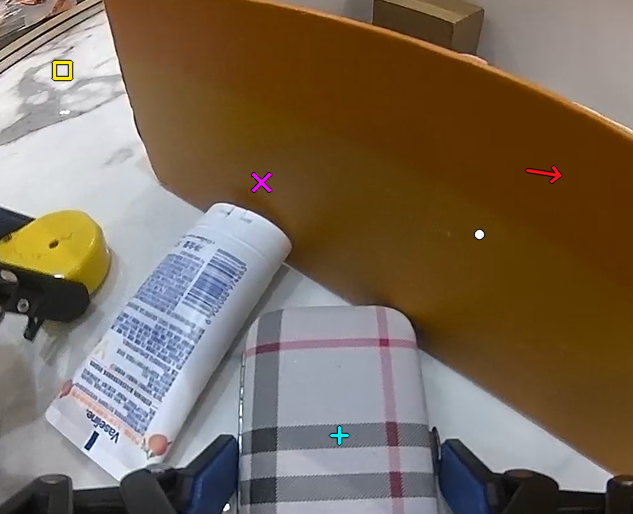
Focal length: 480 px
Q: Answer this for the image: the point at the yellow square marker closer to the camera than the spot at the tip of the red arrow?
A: no
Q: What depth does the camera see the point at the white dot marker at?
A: 123 mm or so.
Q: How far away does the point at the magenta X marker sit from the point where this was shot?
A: Looks like 179 mm.
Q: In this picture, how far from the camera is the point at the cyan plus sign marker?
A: That's 124 mm.
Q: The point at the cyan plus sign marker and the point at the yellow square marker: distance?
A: It comes to 406 mm.
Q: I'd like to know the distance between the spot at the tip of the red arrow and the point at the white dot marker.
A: Around 32 mm, point to point.
